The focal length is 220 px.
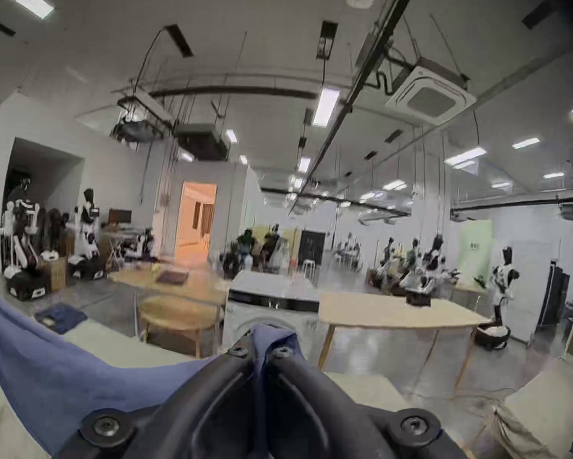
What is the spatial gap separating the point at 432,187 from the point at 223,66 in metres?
6.296

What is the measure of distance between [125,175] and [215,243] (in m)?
3.310

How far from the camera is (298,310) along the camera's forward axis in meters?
1.270

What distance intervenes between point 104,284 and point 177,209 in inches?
148.97

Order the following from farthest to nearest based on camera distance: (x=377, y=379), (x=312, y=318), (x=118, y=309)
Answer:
1. (x=118, y=309)
2. (x=312, y=318)
3. (x=377, y=379)

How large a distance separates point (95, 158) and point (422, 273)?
24.886 feet

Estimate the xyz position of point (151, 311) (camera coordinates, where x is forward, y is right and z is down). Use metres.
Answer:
(1.472, -1.113, 0.680)

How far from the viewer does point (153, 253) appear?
3595 mm

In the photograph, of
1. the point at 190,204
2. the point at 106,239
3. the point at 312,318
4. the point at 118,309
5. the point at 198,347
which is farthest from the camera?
the point at 190,204

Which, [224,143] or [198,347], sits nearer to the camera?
[198,347]

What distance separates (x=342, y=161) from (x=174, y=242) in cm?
659.5

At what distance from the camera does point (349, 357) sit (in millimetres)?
2171

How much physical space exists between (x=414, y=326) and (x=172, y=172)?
6884 mm

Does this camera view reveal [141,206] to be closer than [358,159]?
Yes

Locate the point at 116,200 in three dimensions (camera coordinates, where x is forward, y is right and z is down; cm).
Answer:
(443.1, -438.6, -83.7)

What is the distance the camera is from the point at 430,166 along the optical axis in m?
5.585

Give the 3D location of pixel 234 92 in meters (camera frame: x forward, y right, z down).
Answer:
(3.423, -0.883, -2.560)

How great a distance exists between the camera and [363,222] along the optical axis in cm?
755.7

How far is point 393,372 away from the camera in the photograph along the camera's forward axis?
1807 millimetres

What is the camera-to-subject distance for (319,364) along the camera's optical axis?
129.0cm

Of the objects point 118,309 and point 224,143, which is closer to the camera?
point 118,309

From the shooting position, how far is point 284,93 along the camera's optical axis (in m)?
3.413

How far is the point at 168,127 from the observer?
4826mm
